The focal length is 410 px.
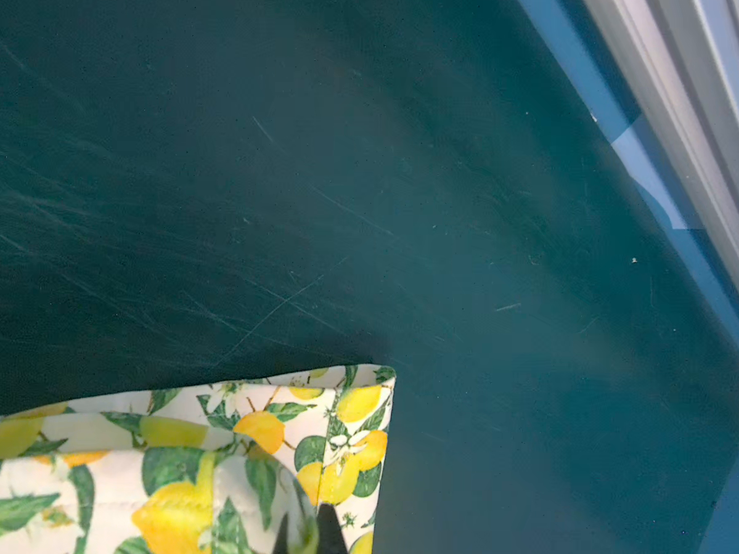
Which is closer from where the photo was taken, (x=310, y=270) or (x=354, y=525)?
(x=310, y=270)

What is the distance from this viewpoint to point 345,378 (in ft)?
0.664

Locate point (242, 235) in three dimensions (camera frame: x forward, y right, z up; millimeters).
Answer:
(164, -53, 16)

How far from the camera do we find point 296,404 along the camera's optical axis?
0.595ft

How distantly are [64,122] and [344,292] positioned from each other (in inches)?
5.08

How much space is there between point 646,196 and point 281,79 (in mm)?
306

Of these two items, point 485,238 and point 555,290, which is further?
point 555,290

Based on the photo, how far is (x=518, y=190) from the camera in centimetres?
26.3

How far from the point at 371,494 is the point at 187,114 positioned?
0.193 m

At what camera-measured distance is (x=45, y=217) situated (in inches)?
4.83

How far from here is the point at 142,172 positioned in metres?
0.138

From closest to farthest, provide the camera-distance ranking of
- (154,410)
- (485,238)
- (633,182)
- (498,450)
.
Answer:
(154,410), (485,238), (498,450), (633,182)

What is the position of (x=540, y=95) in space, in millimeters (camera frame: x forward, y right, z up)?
(259, 98, 100)

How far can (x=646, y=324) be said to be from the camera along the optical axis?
0.393m

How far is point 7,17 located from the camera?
10.8 cm

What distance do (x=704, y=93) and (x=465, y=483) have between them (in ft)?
0.837

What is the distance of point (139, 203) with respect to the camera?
13.9 centimetres

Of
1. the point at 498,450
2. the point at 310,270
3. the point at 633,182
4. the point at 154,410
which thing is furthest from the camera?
the point at 633,182

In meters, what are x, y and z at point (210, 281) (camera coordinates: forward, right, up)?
(0.160, -0.065, -0.002)

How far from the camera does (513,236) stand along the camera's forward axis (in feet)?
0.878

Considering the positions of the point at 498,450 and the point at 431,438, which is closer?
the point at 431,438

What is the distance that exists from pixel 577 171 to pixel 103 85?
0.279 metres

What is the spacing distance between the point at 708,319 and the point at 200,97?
1.724 feet
